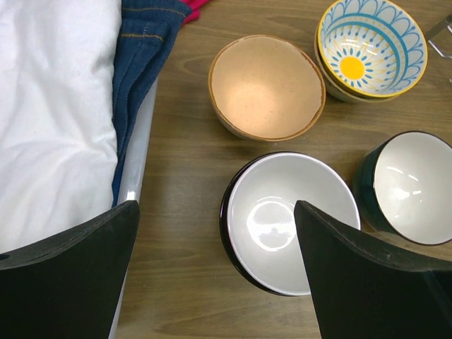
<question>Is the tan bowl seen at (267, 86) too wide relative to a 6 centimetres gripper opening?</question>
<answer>Yep</answer>
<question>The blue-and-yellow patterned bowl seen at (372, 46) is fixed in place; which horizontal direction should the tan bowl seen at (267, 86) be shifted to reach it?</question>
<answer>Right</answer>
